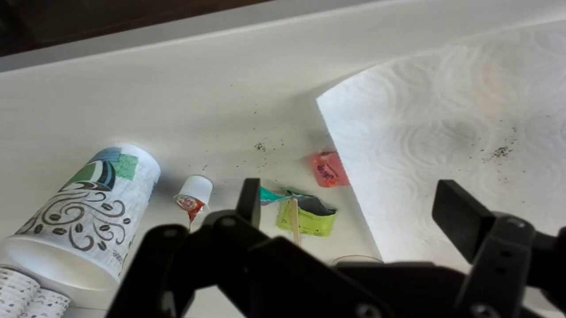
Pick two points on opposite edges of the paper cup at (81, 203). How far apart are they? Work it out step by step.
True span ≈ 11.8 cm
Endpoints: (52, 280), (101, 151)
Span in pixels = √((101 − 52)² + (280 − 151)²) = 138 px
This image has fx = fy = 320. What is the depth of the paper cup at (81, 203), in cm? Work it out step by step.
Depth = focal length × true span ÷ span in pixels = 320 × 11.8 ÷ 138 = 27.4 cm
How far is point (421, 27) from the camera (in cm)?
19.0
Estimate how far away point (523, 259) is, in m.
0.089
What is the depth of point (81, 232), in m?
0.239
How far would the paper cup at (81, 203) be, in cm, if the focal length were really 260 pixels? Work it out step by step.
Depth = focal length × true span ÷ span in pixels = 260 × 11.8 ÷ 138 = 22.2 cm
